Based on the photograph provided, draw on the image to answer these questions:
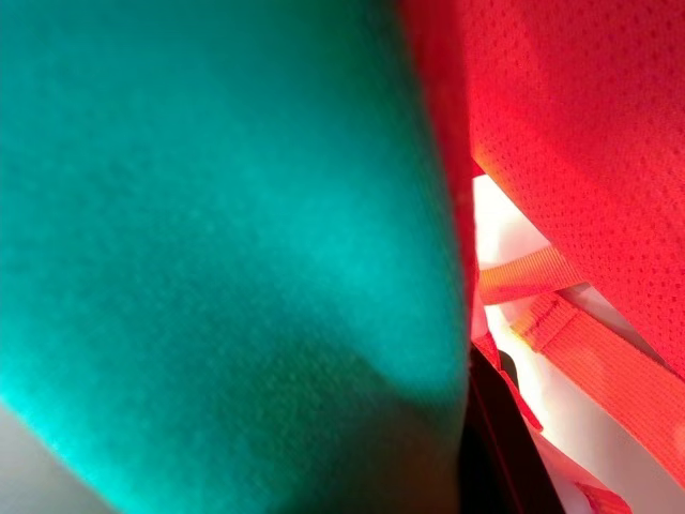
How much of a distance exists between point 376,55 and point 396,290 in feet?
0.109

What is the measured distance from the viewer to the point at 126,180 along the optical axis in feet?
0.168

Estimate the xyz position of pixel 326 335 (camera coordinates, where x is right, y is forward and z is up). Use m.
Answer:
(-0.001, 0.059, -0.011)

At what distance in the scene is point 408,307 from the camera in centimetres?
6.2

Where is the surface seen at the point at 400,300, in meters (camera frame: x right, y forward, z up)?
(0.009, 0.061, -0.006)

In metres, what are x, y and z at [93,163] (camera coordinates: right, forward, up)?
(-0.029, 0.049, 0.011)

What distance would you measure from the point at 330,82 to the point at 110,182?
3.1cm

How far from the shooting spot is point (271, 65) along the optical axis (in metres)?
0.054

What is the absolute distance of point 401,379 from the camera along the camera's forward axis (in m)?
0.063

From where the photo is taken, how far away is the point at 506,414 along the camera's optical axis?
0.218 feet

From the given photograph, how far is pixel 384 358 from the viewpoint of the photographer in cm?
6.2

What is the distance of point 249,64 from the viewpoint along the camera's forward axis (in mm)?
53

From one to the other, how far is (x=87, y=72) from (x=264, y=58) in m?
0.020

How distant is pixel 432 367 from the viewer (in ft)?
0.210

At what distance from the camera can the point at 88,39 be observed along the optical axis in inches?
1.81
